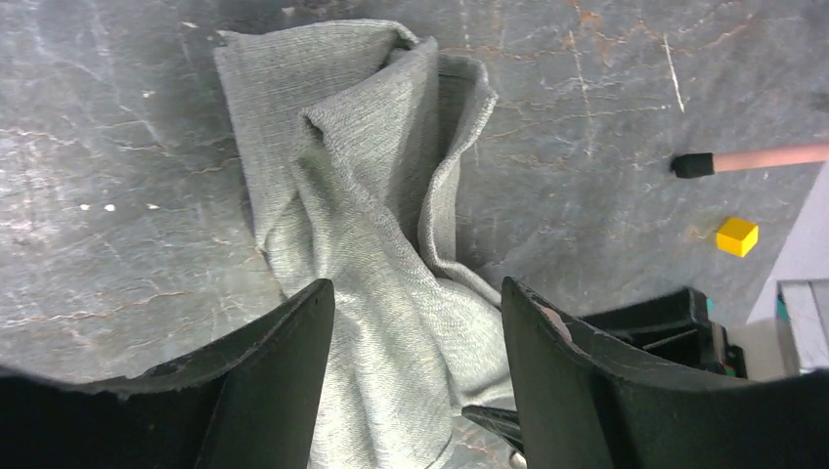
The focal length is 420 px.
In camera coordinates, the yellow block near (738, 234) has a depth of 41.5 cm.
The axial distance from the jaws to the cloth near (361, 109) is 4.8 cm.
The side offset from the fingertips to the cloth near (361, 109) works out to 1.9 cm to the left.
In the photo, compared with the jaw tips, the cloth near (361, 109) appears higher.
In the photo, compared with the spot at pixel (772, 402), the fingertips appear higher.
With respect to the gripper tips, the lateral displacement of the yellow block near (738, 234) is 31.8 cm to the right.
